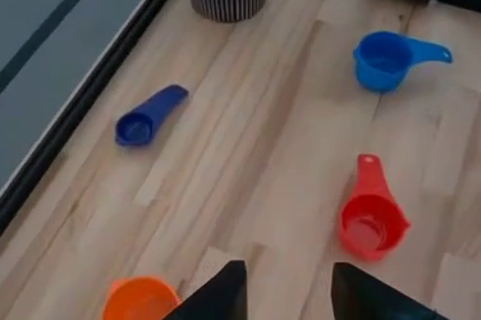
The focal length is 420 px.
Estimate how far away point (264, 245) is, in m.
0.518
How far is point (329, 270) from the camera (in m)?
0.505
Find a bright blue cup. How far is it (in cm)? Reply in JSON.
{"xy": [389, 53], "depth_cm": 59.4}
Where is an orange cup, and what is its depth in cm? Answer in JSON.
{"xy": [142, 298], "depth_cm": 46.0}
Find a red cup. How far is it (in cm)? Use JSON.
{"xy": [372, 223], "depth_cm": 51.1}
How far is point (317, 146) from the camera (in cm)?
57.6
